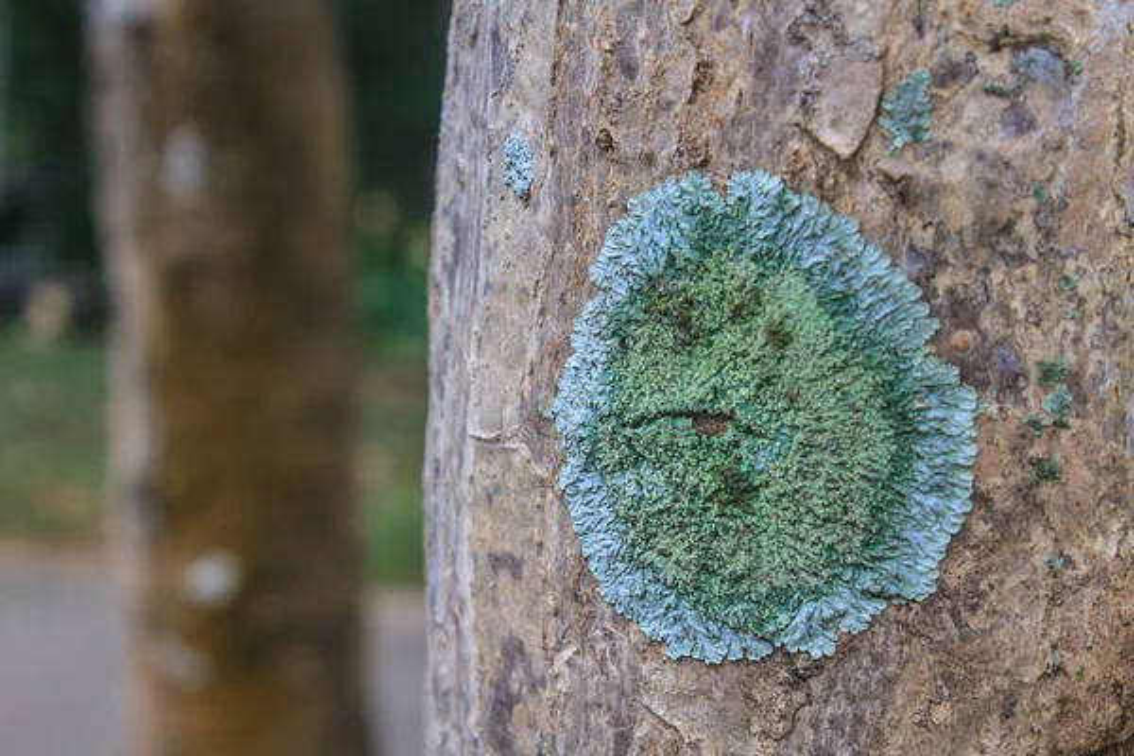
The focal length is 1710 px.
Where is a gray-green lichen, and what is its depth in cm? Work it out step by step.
Location: (756, 422)
Endpoints: (707, 180), (802, 649)
Span in pixels = sqrt((802 - 707)**2 + (649 - 180)**2) = 479 px
Actual span ~ 7.8 cm
Depth = focal length * actual span / span in pixels = 1710 * 7.8 / 479 = 27.8 cm
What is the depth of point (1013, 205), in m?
0.271
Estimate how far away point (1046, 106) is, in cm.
27.1
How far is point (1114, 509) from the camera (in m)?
0.279
